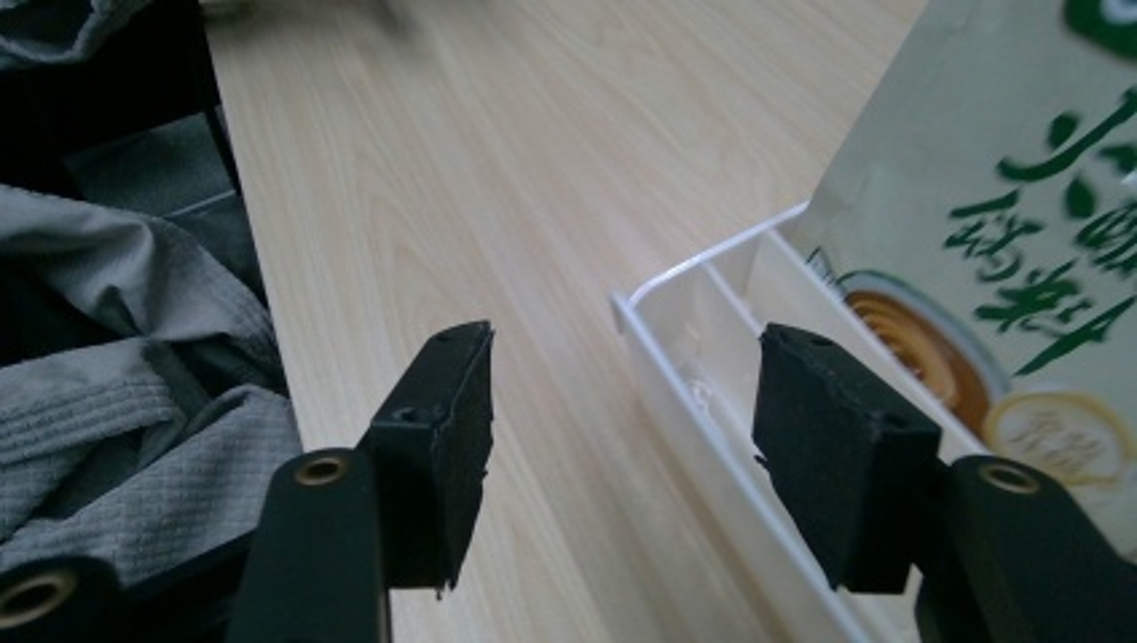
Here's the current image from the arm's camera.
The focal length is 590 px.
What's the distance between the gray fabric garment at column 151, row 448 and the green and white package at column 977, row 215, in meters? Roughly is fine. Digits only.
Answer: 0.38
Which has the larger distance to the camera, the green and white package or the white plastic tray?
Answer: white plastic tray
